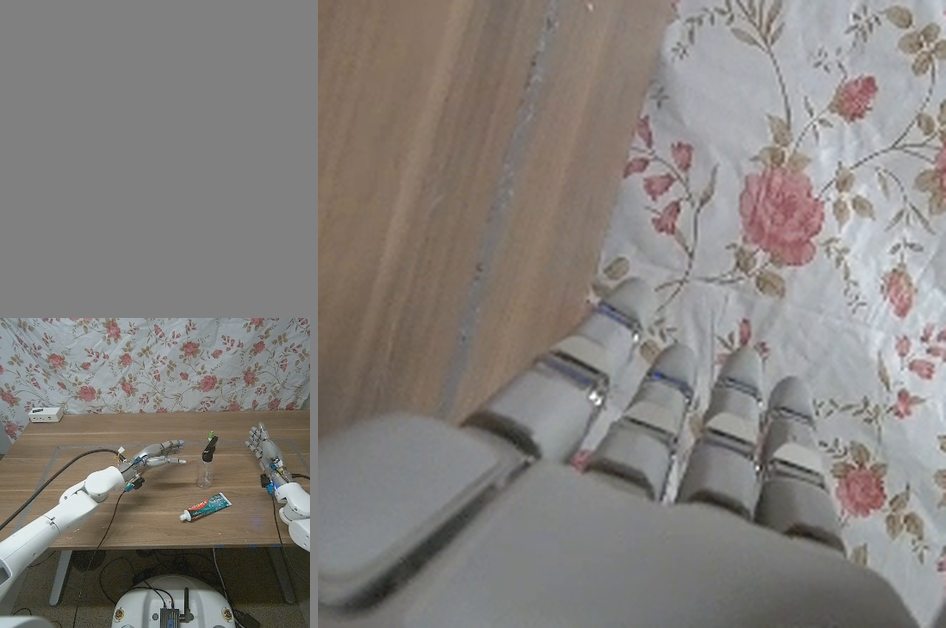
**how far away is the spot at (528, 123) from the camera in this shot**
31.1 centimetres

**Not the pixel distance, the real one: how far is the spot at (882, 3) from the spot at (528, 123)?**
40.1 centimetres

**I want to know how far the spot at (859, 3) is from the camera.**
55.1 centimetres

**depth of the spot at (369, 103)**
19.4 centimetres

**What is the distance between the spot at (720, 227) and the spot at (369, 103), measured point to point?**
39.8 centimetres

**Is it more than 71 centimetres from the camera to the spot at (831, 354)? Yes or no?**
No

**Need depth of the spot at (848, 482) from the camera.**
55.7 centimetres

